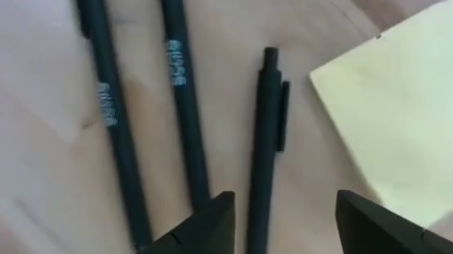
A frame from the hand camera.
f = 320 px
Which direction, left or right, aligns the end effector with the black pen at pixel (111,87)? The answer is left.
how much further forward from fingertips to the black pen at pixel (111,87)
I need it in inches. I'd say 1.5 in.
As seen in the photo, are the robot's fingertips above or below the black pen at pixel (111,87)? In the photo, the robot's fingertips are below the black pen at pixel (111,87).
